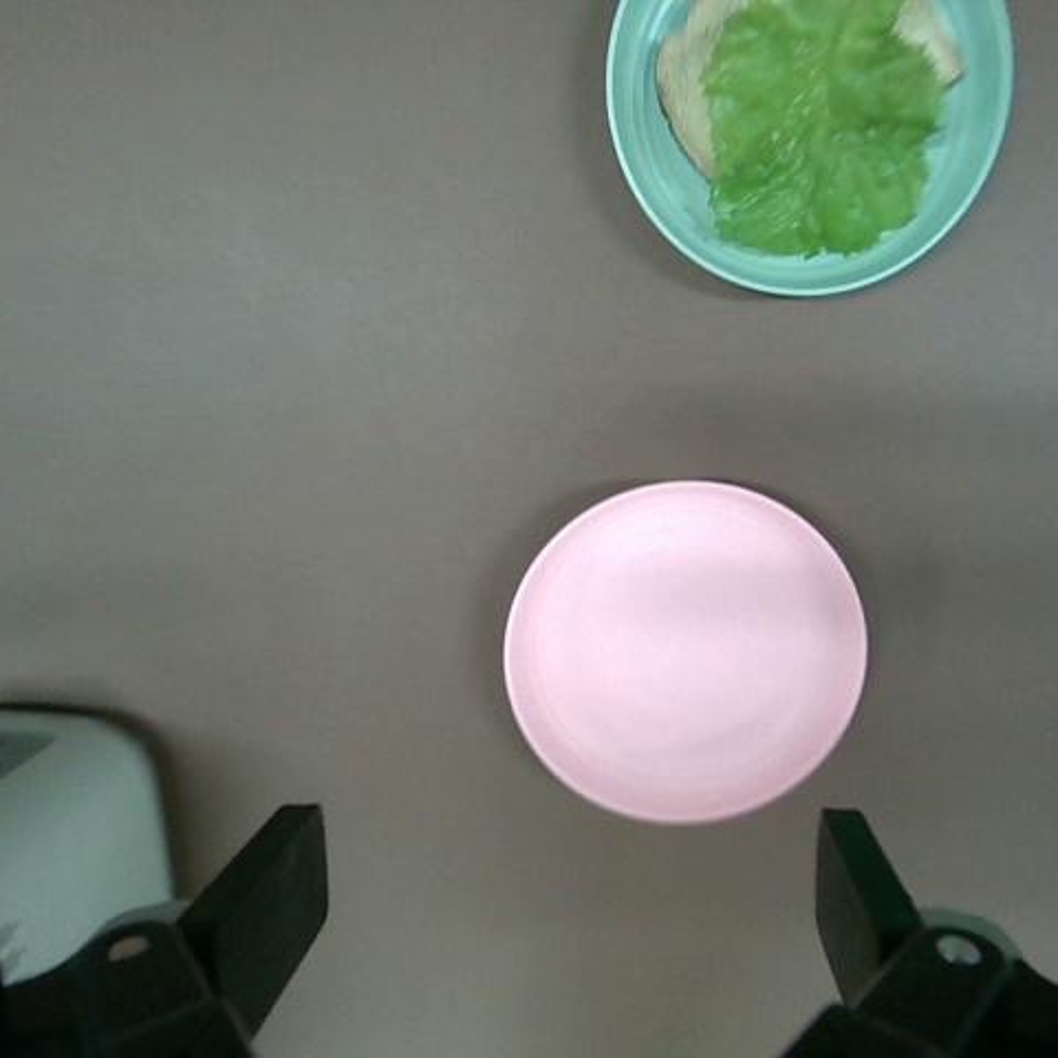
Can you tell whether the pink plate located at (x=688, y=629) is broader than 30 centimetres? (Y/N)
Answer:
N
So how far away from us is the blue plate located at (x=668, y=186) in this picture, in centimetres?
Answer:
~43.8 centimetres
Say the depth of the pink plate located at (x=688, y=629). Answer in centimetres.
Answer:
~48.7 centimetres
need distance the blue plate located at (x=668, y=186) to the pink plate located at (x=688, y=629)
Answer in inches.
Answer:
~9.4 inches
